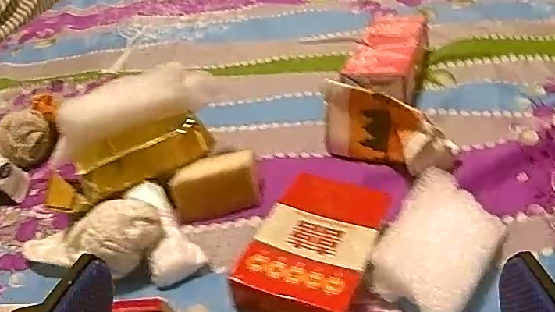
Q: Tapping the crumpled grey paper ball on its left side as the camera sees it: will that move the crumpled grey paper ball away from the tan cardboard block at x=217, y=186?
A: no
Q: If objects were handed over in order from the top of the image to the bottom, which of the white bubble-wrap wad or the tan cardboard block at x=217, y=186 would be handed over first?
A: the tan cardboard block
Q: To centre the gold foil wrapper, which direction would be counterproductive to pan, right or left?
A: right
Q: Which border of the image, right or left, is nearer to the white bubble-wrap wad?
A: right
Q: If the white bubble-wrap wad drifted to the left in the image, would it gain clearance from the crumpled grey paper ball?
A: no
